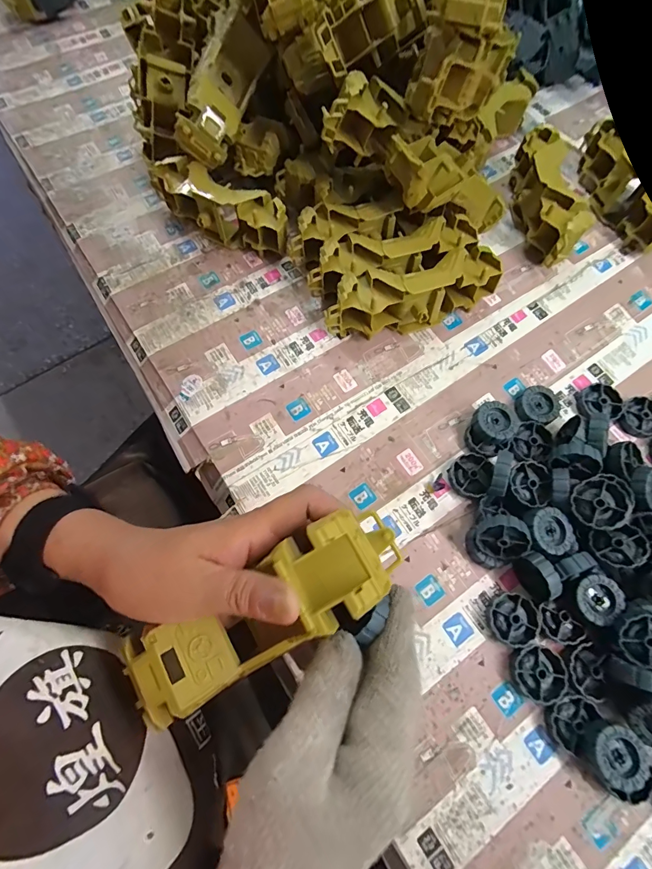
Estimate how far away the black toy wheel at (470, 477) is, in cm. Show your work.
Endpoints: (471, 453), (472, 501)
Physical span ~ 4.4 cm
Span in the image = sqrt((472 - 471)**2 + (501 - 453)**2) = 48 px
Focal length ~ 390 px
Distance = focal length * physical span / span in the image = 390 * 4.4 / 48 = 35.8 cm
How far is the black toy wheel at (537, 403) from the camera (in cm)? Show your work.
Endpoints: (514, 405), (560, 405)
Physical span ~ 4.5 cm
Span in the image = 560 - 514 = 46 px
Distance = focal length * physical span / span in the image = 390 * 4.5 / 46 = 38.2 cm
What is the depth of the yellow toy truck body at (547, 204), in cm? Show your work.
Endpoints: (524, 136), (569, 255)
Physical span ~ 14.3 cm
Span in the image = sqrt((569 - 524)**2 + (255 - 136)**2) = 127 px
Distance = focal length * physical span / span in the image = 390 * 14.3 / 127 = 43.9 cm
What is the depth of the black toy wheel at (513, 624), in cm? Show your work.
Endpoints: (513, 593), (513, 648)
Physical span ~ 4.5 cm
Span in the image = 648 - 593 = 55 px
Distance = focal length * physical span / span in the image = 390 * 4.5 / 55 = 31.9 cm
